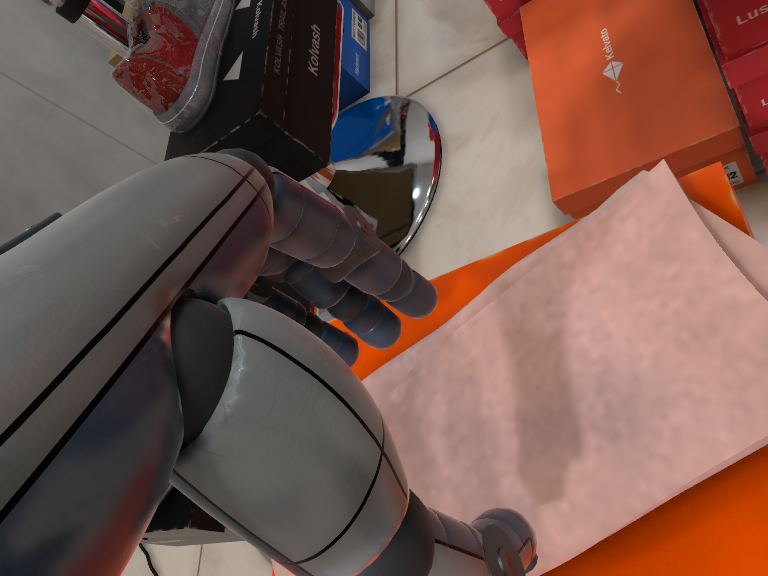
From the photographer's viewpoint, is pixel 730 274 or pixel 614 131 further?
pixel 614 131

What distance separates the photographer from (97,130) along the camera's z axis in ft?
4.675

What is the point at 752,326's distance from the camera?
15.5 centimetres

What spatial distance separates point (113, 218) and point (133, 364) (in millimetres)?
27

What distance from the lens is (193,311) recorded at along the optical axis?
3.30 inches

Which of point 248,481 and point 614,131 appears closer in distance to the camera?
point 248,481

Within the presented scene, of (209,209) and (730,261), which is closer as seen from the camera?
(209,209)

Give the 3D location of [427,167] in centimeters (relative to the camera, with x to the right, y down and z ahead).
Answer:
(6.8, -18.9, 95.6)

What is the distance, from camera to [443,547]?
0.108m

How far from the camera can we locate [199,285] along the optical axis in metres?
0.089

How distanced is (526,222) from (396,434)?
0.641 m

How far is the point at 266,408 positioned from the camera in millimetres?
81

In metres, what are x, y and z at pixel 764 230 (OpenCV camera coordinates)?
(0.387, -0.058, 0.620)

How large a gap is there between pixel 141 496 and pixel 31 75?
5.076 feet

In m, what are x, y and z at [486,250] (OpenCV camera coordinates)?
(0.141, -0.052, 0.839)

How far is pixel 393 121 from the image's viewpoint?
1042mm

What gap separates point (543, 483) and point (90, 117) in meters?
1.512

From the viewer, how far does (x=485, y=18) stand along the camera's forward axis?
1031 mm

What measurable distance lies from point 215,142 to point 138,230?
62.2 centimetres

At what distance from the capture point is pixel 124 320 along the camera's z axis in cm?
7.2

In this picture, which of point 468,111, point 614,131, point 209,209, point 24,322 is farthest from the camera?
point 468,111

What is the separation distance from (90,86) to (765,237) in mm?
1429

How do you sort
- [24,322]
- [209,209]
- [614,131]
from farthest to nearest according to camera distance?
[614,131] → [209,209] → [24,322]
